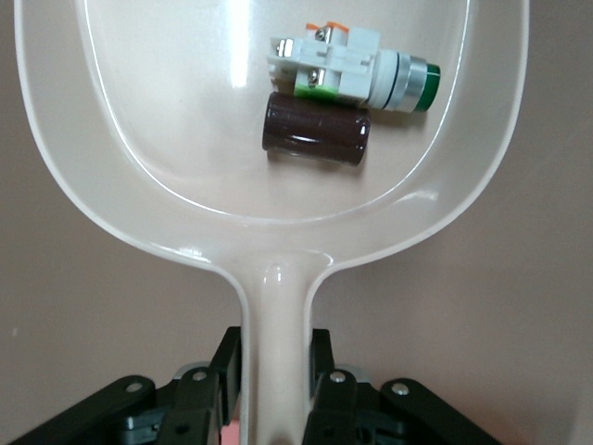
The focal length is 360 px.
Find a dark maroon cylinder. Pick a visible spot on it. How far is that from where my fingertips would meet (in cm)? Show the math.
Where the fingertips would meet: at (276, 362), depth ≈ 16.4 cm
Dark maroon cylinder: at (303, 127), depth ≈ 17.0 cm
Ahead = object depth − fingertip depth = 17.0 − 16.4 = 0.6 cm
Right of the fingertips ≈ 1.2 cm
Down from the fingertips ≈ -10.9 cm
Total distance = √(ahead² + right² + down²) = √(0.6² + 1.2² + (-10.9)²) = 11.0 cm
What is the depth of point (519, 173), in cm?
27.6
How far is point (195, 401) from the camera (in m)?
0.101
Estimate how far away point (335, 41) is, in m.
0.159
